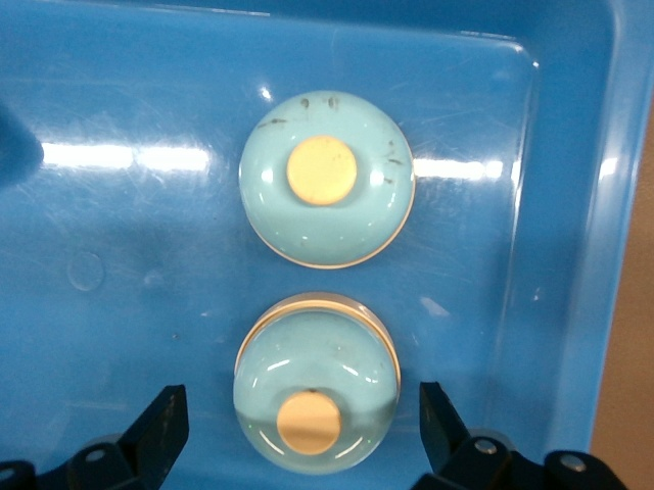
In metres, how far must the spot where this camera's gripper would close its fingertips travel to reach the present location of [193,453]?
0.06

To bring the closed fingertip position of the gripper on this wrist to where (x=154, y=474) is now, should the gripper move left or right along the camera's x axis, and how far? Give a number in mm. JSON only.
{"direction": "left", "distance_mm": 43}

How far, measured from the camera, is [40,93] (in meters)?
0.16

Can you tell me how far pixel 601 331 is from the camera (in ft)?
0.41

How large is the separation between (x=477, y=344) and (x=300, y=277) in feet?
0.25

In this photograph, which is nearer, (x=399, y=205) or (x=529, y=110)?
(x=399, y=205)

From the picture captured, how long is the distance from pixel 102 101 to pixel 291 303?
11.1cm

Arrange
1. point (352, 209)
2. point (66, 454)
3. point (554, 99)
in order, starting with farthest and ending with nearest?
point (66, 454) > point (554, 99) > point (352, 209)

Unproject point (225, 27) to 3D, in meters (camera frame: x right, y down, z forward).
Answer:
(-0.040, -0.085, 0.152)

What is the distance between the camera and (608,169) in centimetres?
12.2

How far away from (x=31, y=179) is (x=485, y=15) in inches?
7.40

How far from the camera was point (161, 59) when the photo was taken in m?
0.15

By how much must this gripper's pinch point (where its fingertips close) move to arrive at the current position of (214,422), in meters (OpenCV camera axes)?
(-0.038, 0.015, 0.003)

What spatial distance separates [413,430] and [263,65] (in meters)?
0.16

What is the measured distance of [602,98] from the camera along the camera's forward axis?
122mm

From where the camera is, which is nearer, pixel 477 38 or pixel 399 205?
pixel 399 205

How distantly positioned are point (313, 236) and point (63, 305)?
0.388 feet

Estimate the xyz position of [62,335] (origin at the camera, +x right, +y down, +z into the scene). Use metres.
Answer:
(-0.113, 0.038, 0.166)

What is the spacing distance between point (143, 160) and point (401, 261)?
0.363 ft

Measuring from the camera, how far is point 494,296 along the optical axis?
156 millimetres

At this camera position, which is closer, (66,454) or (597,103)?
(597,103)

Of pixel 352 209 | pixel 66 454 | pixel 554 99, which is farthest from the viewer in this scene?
pixel 66 454

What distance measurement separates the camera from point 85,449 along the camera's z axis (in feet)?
0.34

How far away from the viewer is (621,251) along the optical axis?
0.12 metres

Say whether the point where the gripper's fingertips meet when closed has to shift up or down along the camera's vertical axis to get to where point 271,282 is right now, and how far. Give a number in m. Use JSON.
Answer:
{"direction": "up", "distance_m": 0.045}

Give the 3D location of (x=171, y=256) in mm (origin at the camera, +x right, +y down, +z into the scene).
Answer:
(-65, 4, 161)

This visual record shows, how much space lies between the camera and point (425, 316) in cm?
15.8
